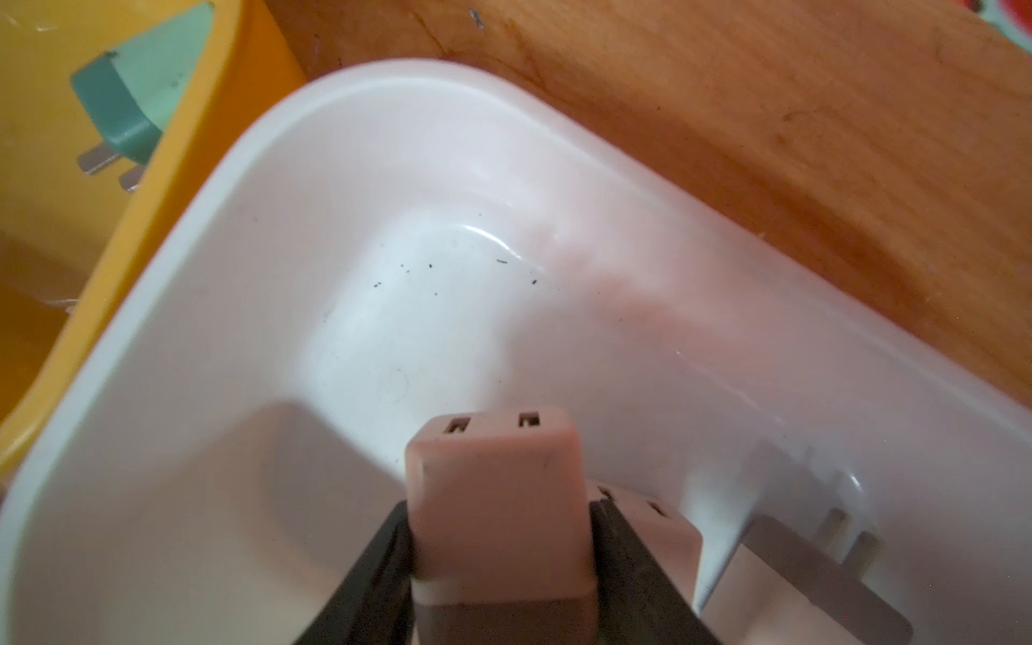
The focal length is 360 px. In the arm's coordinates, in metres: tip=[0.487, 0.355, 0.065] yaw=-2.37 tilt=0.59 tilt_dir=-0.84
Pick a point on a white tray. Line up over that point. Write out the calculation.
White tray: pixel (206, 491)
Spot straight below the gripper: (506, 520)
Error right in the image ≈ -0.091 m
Error up in the image ≈ 0.001 m
Image right, in the arm's axes = (cos(yaw), sin(yaw)) = (cos(-2.37), sin(-2.37)) = (-0.717, -0.697)
Image up, in the arm's axes = (-sin(yaw), cos(yaw)) = (0.697, -0.717)
Move = error right * image right + error up * image up = -0.091 * (-0.717, -0.697) + 0.001 * (0.697, -0.717) = (0.066, 0.063) m
Target = tip + move = (0.487, 0.355) + (0.066, 0.063) = (0.553, 0.418) m
Length of the move = sqrt(0.066^2 + 0.063^2) = 0.091 m
Lined up to begin with (within 0.02 m)? 0.091 >= 0.02, so no
